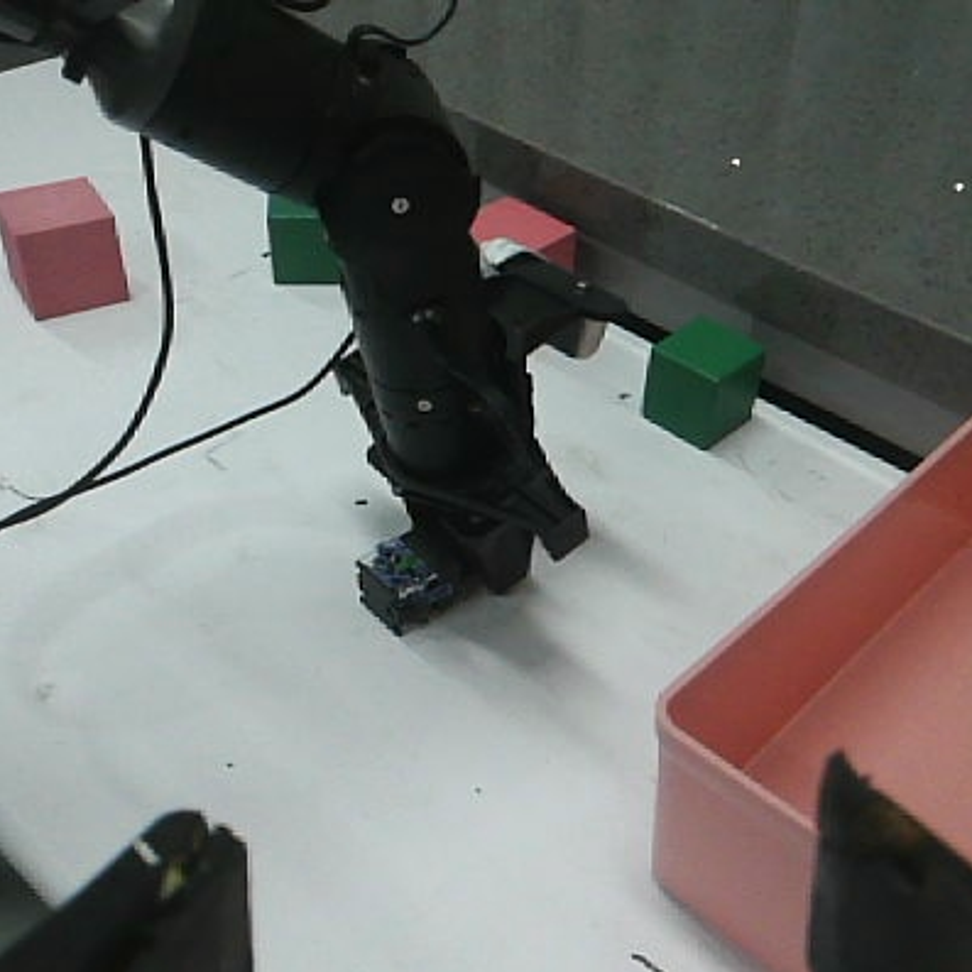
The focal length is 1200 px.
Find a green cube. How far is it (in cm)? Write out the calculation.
Position in the image: (706, 368)
Edges: (676, 432), (727, 329)
Span in pixels = sqrt((727 - 676)^2 + (432 - 329)^2) = 115 px
Real span ≈ 6.5 cm
Depth = focal length * real span / span in pixels = 1200 * 6.5 / 115 = 67.8 cm
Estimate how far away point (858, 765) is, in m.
0.527
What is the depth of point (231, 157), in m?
0.399
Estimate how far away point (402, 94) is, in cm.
40.8
